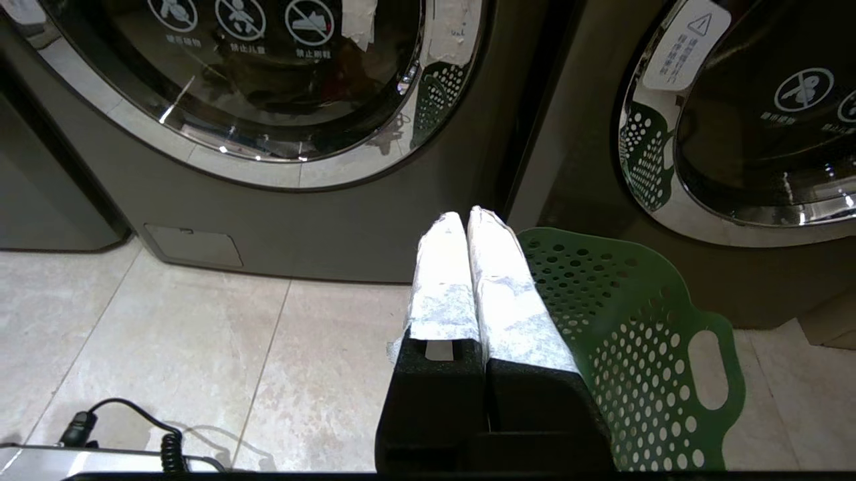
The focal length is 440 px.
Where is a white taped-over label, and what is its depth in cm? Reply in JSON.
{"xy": [450, 39], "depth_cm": 48.0}
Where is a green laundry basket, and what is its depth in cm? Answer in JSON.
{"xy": [625, 314], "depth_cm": 73.2}
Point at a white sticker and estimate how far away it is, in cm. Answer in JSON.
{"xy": [697, 29], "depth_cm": 42.9}
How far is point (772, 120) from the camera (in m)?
0.517
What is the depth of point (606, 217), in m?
0.696
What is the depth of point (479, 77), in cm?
52.6
